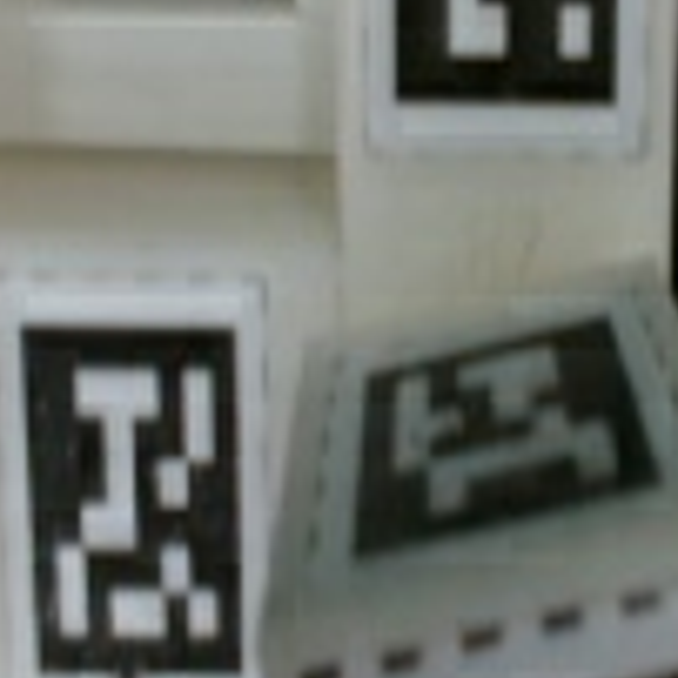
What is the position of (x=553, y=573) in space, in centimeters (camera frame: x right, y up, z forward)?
(1.3, -0.8, 6.3)

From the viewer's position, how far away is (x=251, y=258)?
0.326 ft

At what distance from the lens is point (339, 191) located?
0.334 ft

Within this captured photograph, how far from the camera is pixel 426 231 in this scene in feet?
0.32

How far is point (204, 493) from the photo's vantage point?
0.340 ft

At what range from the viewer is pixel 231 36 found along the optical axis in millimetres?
104

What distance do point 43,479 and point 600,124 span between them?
0.182 feet

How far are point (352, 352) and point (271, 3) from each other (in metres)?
0.04

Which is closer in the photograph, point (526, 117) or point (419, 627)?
point (419, 627)

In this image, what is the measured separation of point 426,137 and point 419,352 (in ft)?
0.07

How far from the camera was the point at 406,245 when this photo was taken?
0.318 ft

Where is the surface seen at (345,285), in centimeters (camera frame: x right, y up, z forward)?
(0.1, 0.3, 9.8)

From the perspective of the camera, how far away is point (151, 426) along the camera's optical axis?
0.338 ft

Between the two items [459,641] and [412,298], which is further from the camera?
[412,298]

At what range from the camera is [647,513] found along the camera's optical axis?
6.3 centimetres

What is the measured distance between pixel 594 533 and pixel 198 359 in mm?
48

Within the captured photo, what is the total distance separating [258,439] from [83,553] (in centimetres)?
1.8

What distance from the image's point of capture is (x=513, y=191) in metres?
0.10

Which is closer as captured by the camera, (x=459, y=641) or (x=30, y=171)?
(x=459, y=641)

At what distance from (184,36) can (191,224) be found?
0.01 m

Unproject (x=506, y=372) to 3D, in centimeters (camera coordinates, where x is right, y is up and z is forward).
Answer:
(1.2, -0.1, 7.7)
